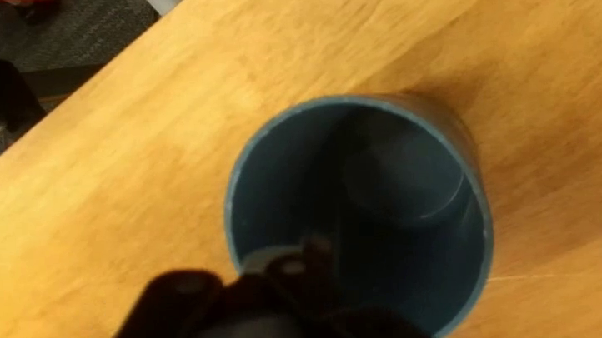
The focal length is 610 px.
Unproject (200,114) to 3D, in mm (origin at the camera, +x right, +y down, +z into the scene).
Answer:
(-43, -24, 274)

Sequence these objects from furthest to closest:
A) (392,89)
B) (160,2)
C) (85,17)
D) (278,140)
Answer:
(85,17) > (160,2) > (392,89) > (278,140)

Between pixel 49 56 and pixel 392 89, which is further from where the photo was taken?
pixel 49 56

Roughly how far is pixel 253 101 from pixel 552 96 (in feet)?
0.398

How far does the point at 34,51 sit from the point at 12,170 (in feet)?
3.223

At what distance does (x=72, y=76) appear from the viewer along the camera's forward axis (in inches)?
14.67

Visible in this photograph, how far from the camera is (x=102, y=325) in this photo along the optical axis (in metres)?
0.324

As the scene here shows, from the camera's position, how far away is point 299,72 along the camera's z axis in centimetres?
25.2

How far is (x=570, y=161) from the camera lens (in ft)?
0.733

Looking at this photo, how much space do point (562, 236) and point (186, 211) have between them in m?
0.165

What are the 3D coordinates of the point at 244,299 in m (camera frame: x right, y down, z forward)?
(-0.010, 0.025, 0.119)

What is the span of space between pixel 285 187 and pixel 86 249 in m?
0.147

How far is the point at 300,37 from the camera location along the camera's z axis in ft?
0.816

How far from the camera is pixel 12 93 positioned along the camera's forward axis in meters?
0.318

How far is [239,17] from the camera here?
0.255 meters

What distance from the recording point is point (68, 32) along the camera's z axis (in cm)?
116.9

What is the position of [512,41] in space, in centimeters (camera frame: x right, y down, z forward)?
(7.9, -4.8, 22.0)

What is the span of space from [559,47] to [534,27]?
0.011 m

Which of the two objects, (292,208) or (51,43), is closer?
(292,208)

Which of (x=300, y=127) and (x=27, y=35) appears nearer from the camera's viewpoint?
(x=300, y=127)

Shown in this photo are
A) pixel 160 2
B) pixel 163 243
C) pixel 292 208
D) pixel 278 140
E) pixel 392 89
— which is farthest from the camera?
pixel 160 2

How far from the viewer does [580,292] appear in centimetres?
23.5

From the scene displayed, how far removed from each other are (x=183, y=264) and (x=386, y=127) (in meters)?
0.122
